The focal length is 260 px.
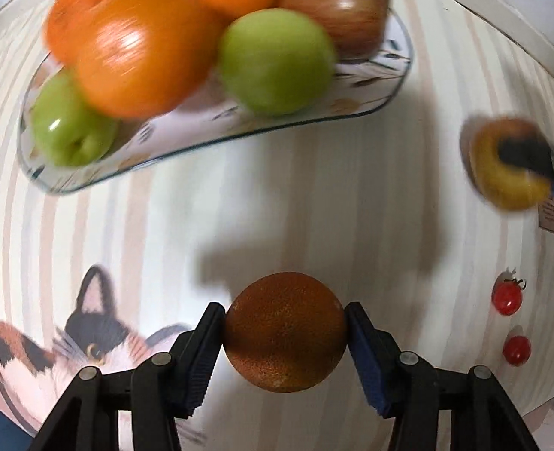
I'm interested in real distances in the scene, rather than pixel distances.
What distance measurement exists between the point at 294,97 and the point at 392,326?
14.2cm

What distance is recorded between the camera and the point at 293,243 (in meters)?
0.148

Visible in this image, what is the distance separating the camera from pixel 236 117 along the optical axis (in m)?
0.142

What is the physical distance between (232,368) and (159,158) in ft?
0.437

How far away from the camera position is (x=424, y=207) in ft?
0.499

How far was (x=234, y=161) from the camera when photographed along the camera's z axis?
0.491ft

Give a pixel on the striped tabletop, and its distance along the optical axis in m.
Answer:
(324, 204), 0.150 m

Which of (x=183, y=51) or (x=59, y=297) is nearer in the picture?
(x=183, y=51)

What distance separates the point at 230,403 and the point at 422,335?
0.447 feet

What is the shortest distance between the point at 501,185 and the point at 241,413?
0.211 meters

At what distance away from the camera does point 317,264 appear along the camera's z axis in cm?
14.8

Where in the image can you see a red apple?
(337,2)

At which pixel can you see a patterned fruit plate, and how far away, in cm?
(384, 88), 13.2 cm

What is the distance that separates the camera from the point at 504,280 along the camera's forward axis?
0.151 m

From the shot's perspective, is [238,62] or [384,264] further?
[384,264]

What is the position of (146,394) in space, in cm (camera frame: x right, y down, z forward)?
(-3.4, 4.2, 5.1)

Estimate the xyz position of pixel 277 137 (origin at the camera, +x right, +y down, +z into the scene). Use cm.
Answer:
(0.0, -5.2, 15.1)

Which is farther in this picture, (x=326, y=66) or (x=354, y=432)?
(x=354, y=432)

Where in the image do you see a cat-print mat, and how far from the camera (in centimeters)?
(67, 333), 13.9 centimeters

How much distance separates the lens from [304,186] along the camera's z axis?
15.0 cm

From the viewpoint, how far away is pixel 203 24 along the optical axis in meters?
0.083
